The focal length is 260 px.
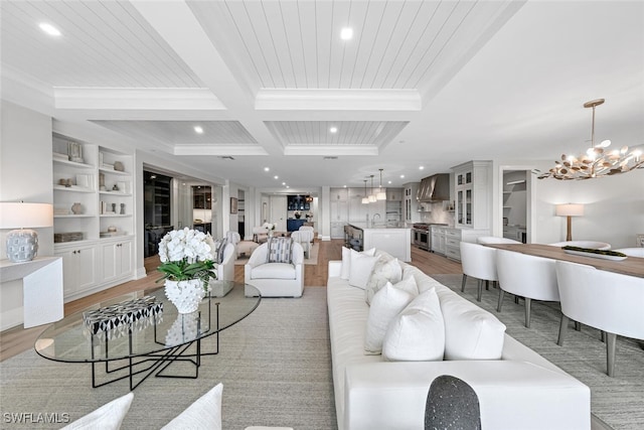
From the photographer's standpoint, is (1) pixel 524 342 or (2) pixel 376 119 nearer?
(1) pixel 524 342

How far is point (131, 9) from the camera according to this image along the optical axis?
1.83m

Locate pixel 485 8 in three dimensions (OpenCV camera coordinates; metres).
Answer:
(1.08, -1.36, 1.72)

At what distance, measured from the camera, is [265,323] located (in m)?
2.95

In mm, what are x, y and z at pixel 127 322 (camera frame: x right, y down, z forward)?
(-1393, 770, 1862)

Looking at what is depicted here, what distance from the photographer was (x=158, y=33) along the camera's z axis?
1921mm

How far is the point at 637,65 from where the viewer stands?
2.20 meters

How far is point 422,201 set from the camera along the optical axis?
9469 millimetres

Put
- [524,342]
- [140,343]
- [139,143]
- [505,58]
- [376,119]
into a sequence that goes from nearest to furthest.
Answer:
[140,343]
[505,58]
[524,342]
[376,119]
[139,143]

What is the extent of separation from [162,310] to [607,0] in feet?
11.9

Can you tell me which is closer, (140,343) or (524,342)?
(140,343)

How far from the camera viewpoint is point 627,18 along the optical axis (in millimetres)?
1673

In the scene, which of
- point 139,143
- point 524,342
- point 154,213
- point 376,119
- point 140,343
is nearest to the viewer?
point 140,343

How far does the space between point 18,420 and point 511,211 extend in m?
9.81

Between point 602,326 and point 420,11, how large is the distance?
2.73 m

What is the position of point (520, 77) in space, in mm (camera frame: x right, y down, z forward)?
(1805, -1252, 2365)

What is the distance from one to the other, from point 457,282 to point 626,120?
3.20 metres

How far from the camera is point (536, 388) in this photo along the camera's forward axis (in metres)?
0.97

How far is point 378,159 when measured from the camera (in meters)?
5.86

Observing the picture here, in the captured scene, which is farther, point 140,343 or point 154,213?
point 154,213

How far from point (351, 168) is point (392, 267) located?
16.9 ft

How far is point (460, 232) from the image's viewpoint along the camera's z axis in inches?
259

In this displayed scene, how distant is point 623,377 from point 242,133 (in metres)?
5.29
